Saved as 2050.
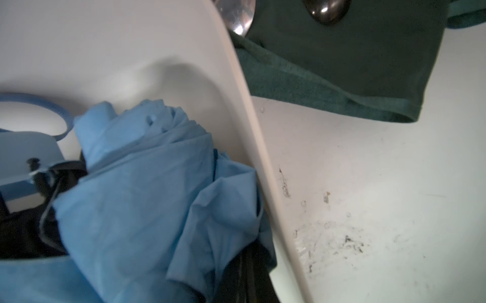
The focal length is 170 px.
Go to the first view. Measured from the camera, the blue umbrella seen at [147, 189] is 0.062 metres away.
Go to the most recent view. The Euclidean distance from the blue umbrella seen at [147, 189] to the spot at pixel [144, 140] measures 0.019 metres.
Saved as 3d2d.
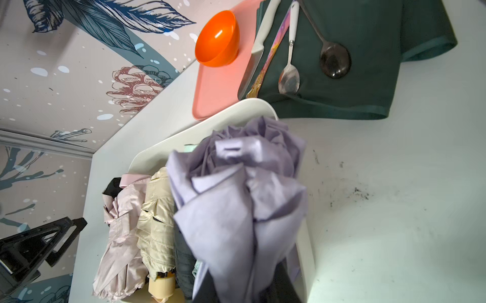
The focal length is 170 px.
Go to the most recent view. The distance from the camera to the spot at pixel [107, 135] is 0.755 metres.
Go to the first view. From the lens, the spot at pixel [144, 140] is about 0.069 metres away.
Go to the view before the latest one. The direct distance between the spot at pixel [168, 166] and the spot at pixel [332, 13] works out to 0.142 metres.
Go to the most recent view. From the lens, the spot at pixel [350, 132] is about 0.228 metres away.
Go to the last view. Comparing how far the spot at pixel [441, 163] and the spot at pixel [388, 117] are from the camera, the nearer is the spot at pixel [441, 163].
